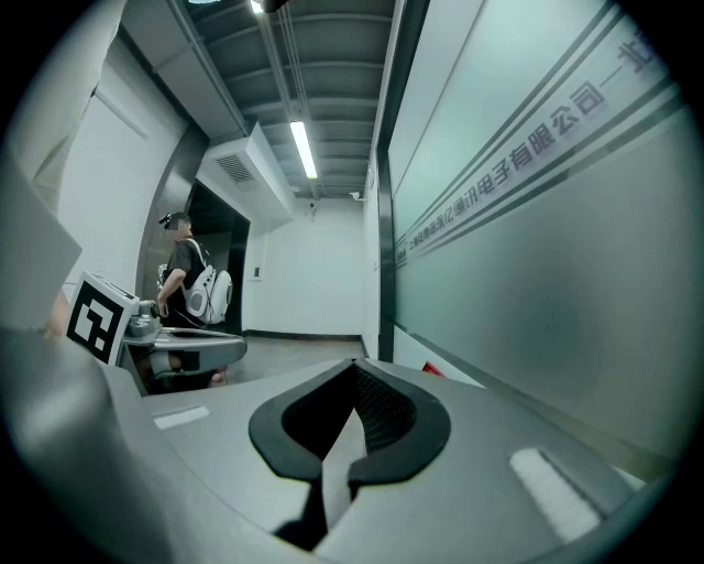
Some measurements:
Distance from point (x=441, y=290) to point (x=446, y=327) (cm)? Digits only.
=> 14.3
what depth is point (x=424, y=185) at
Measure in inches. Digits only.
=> 27.6
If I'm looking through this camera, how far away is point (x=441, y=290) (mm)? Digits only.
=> 594
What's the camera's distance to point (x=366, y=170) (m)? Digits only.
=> 2.525
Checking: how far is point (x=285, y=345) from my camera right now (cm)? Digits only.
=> 290.3
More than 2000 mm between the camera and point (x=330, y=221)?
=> Yes
